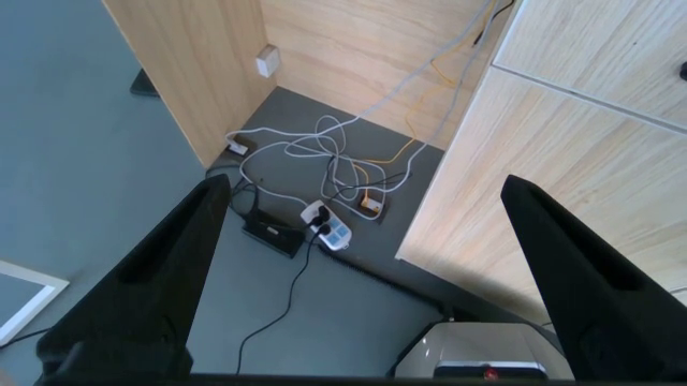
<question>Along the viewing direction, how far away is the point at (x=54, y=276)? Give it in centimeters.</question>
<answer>The camera is 103 centimeters from the point at (x=54, y=276).</answer>
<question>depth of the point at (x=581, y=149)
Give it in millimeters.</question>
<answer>The point at (x=581, y=149) sits about 475 millimeters away.</answer>
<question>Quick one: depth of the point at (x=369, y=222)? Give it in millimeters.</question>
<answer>Maybe 1122 millimeters.</answer>
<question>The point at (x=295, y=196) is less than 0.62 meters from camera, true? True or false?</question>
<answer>False</answer>
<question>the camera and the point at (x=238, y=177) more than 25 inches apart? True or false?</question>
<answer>True</answer>
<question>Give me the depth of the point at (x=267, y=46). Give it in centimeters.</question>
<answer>Looks like 120 centimeters.</answer>
